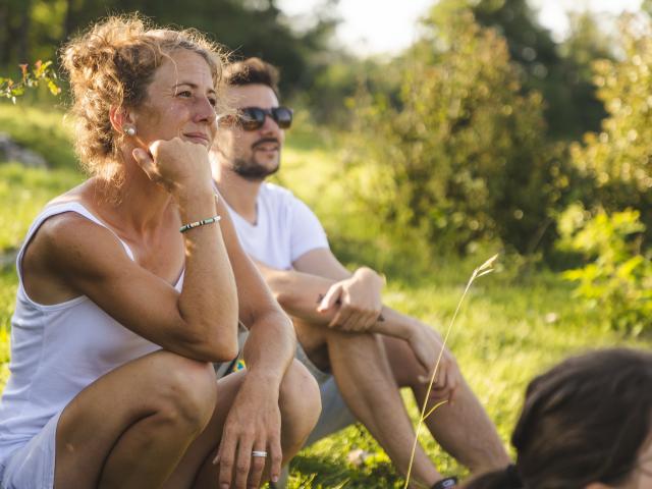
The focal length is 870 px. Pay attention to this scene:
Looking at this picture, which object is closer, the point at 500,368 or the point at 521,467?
the point at 521,467

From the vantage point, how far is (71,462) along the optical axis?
2.44 m

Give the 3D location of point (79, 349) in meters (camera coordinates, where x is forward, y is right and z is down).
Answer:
(2.59, -0.74, 0.32)

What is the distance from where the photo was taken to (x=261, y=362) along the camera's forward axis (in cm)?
271

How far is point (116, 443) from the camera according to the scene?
2488 mm

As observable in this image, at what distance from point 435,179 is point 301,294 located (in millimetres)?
5426

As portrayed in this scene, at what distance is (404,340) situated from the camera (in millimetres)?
3598

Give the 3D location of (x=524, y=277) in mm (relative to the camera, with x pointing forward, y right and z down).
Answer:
(8406, 1924, 322)

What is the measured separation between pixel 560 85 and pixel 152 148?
40.3 m

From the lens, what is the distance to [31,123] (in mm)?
12633

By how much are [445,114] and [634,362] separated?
24.2 feet

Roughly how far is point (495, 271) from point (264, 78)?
4.43 meters

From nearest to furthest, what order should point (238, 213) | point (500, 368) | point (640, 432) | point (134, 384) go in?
1. point (640, 432)
2. point (134, 384)
3. point (238, 213)
4. point (500, 368)

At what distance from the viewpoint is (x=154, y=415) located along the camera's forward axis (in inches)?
95.3

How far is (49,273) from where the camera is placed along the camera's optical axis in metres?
2.52

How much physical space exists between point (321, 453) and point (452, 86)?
574 cm

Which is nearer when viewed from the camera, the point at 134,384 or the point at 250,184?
the point at 134,384

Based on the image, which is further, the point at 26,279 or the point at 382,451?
the point at 382,451

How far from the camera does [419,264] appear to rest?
854 cm

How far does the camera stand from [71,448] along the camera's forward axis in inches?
96.0

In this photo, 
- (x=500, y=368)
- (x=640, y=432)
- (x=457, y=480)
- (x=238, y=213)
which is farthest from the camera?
(x=500, y=368)

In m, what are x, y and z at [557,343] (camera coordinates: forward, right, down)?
(6.24, 1.67, 0.72)

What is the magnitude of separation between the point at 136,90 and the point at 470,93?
647 cm
